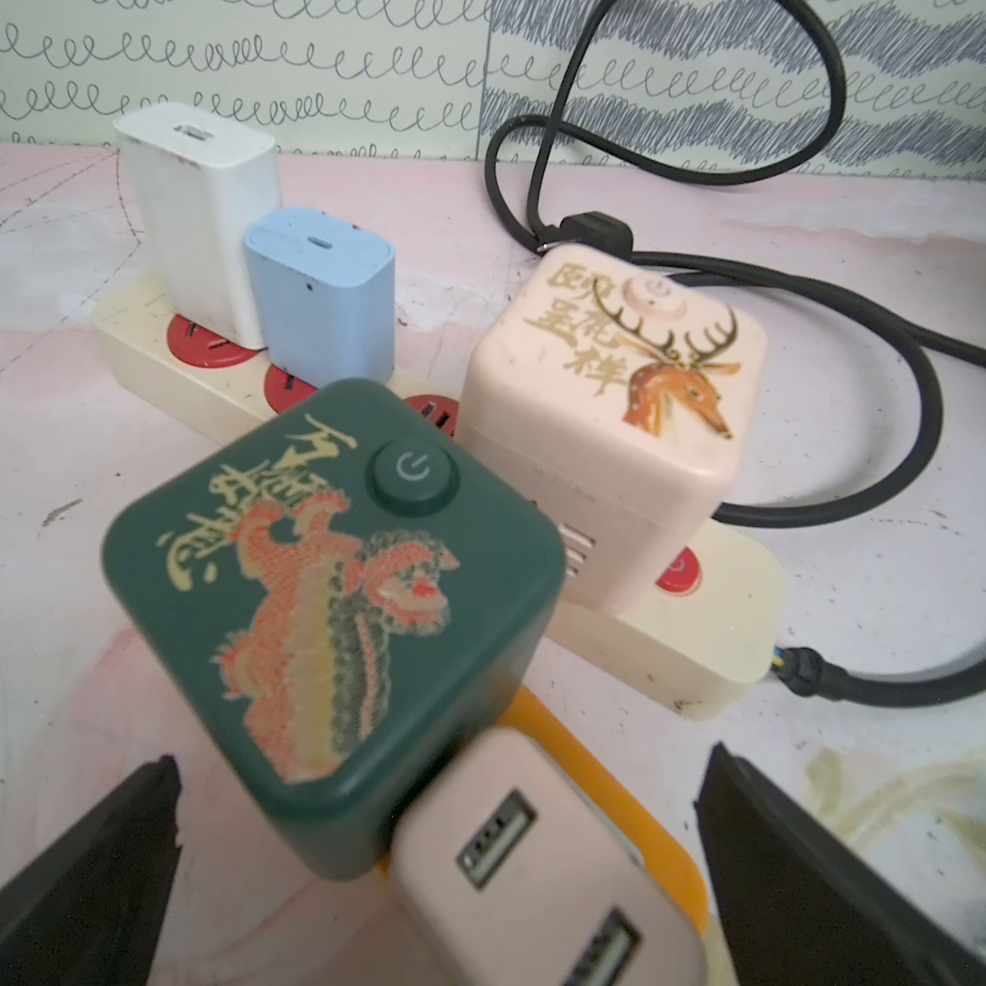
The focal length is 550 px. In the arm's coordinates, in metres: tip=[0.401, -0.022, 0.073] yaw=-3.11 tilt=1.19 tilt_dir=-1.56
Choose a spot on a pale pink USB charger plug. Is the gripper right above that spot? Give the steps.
Pale pink USB charger plug: at (519, 862)
Going straight down, the gripper lands at: (443, 793)
Error right in the image ~ 0.010 m
Error up in the image ~ -0.011 m
Image right, in the arm's axes = (cos(yaw), sin(yaw)) = (cos(-3.11), sin(-3.11)) = (-1.000, -0.032)
Image up, in the arm's axes = (-sin(yaw), cos(yaw)) = (0.032, -1.000)
Move = error right * image right + error up * image up = 0.010 * (-1.000, -0.032) + (-0.011) * (0.032, -1.000) = (-0.010, 0.011) m
Goal = tip + move = (0.401, -0.022) + (-0.010, 0.011) = (0.391, -0.011) m
Length of the move = sqrt((-0.010)**2 + 0.011**2) = 0.015 m
Lined up (within 0.02 m)? 0.015 < 0.02, so yes
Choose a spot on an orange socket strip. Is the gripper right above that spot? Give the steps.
Orange socket strip: at (647, 821)
Going straight down, the gripper lands at: (443, 793)
Error right in the image ~ 0.044 m
Error up in the image ~ 0.002 m
Image right, in the arm's axes = (cos(yaw), sin(yaw)) = (cos(-3.11), sin(-3.11)) = (-1.000, -0.032)
Image up, in the arm's axes = (-sin(yaw), cos(yaw)) = (0.032, -1.000)
Move = error right * image right + error up * image up = 0.044 * (-1.000, -0.032) + 0.002 * (0.032, -1.000) = (-0.044, -0.003) m
Goal = tip + move = (0.401, -0.022) + (-0.044, -0.003) = (0.357, -0.025) m
Length of the move = sqrt((-0.044)**2 + (-0.003)**2) = 0.044 m
Lined up (within 0.02 m)? 0.044 >= 0.02, so no
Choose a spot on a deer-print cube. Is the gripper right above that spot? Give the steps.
Deer-print cube: at (611, 401)
Going straight down, the gripper lands at: (443, 793)
Error right in the image ~ 0.031 m
Error up in the image ~ 0.056 m
Image right, in the arm's axes = (cos(yaw), sin(yaw)) = (cos(-3.11), sin(-3.11)) = (-1.000, -0.032)
Image up, in the arm's axes = (-sin(yaw), cos(yaw)) = (0.032, -1.000)
Move = error right * image right + error up * image up = 0.031 * (-1.000, -0.032) + 0.056 * (0.032, -1.000) = (-0.029, -0.057) m
Goal = tip + move = (0.401, -0.022) + (-0.029, -0.057) = (0.372, -0.079) m
Length of the move = sqrt((-0.029)**2 + (-0.057)**2) = 0.064 m
Lined up (within 0.02 m)? 0.064 >= 0.02, so no
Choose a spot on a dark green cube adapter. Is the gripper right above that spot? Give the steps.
Dark green cube adapter: at (331, 597)
Going straight down, the gripper lands at: (443, 793)
Error right in the image ~ -0.017 m
Error up in the image ~ 0.015 m
Image right, in the arm's axes = (cos(yaw), sin(yaw)) = (cos(-3.11), sin(-3.11)) = (-1.000, -0.032)
Image up, in the arm's axes = (-sin(yaw), cos(yaw)) = (0.032, -1.000)
Move = error right * image right + error up * image up = -0.017 * (-1.000, -0.032) + 0.015 * (0.032, -1.000) = (0.017, -0.014) m
Goal = tip + move = (0.401, -0.022) + (0.017, -0.014) = (0.418, -0.036) m
Length of the move = sqrt(0.017**2 + (-0.014)**2) = 0.022 m
Lined up (within 0.02 m)? 0.022 >= 0.02, so no
